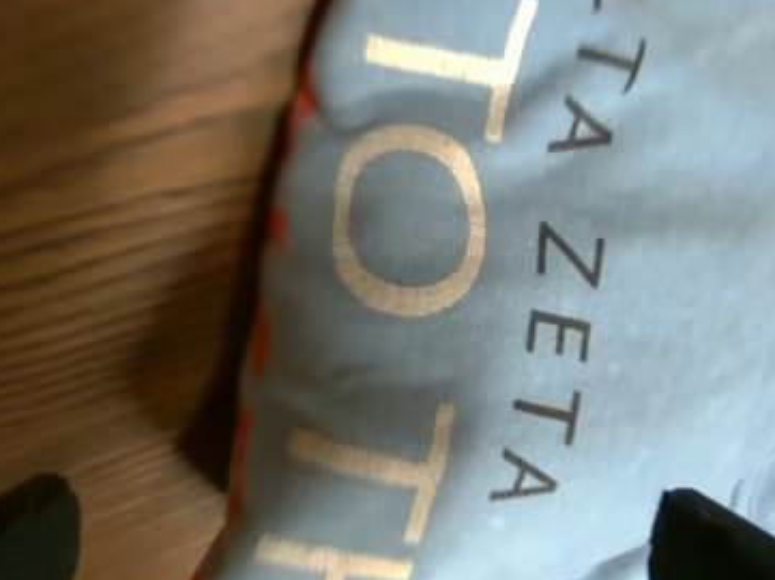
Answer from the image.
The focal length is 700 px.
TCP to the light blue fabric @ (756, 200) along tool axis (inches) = 3
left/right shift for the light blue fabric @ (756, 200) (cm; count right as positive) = 9
